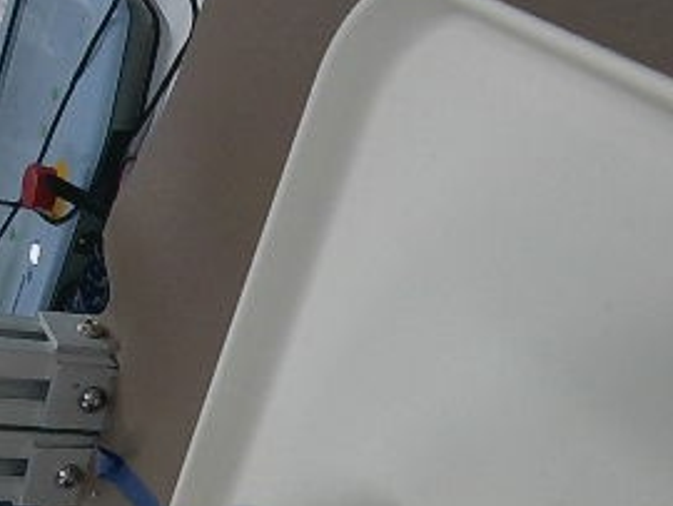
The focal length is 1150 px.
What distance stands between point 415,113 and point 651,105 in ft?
0.239

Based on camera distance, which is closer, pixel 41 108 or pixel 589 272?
pixel 589 272

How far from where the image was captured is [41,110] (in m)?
0.775

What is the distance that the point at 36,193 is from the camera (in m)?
0.698

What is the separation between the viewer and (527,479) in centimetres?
22.9

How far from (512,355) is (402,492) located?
4.6cm

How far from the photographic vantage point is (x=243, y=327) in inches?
12.33

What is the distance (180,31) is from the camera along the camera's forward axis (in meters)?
0.657

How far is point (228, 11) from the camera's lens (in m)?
0.371

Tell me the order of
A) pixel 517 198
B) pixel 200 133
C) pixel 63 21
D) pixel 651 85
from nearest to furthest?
pixel 651 85 → pixel 517 198 → pixel 200 133 → pixel 63 21

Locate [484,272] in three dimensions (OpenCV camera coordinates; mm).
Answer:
(31, 4, 248)

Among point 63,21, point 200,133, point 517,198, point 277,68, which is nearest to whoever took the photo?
point 517,198

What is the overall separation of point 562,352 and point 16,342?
8.99 inches

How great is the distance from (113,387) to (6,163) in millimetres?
470

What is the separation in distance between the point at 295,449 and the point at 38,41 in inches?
22.39

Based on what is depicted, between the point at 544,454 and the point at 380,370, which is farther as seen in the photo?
the point at 380,370

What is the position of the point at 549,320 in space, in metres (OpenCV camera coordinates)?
(0.042, 0.013, 0.230)

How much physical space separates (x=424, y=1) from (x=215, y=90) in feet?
0.378

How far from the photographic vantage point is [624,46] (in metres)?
0.224

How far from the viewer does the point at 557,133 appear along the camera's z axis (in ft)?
0.775

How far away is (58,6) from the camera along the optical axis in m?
0.769

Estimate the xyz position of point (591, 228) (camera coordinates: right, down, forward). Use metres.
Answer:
(0.048, -0.005, 0.224)

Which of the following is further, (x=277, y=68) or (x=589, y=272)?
(x=277, y=68)
